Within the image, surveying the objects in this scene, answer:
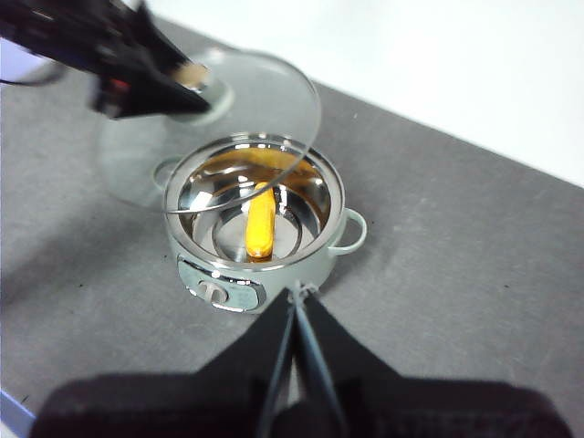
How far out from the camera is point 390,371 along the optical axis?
83mm

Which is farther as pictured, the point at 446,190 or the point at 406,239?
the point at 446,190

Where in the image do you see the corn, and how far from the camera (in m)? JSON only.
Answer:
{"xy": [262, 224], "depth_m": 0.561}

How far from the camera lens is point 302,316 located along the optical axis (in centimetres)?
10.7

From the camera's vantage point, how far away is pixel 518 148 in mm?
784

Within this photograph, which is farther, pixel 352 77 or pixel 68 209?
pixel 352 77

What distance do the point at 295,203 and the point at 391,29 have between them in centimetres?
38.1

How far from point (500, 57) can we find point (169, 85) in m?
0.563

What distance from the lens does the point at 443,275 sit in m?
0.641

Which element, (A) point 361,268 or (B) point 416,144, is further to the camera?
(B) point 416,144

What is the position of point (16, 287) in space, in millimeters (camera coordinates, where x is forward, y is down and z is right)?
(585, 100, -400)

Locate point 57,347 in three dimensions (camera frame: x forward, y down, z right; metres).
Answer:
(0.541, 0.170, -0.316)

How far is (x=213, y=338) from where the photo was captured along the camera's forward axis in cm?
56.1

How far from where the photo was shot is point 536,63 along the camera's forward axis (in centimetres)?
67.1

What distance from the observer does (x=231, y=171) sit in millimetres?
608

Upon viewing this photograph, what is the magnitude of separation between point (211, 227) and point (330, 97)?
0.425m

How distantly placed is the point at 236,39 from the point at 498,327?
793mm

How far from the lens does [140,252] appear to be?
63.1 centimetres
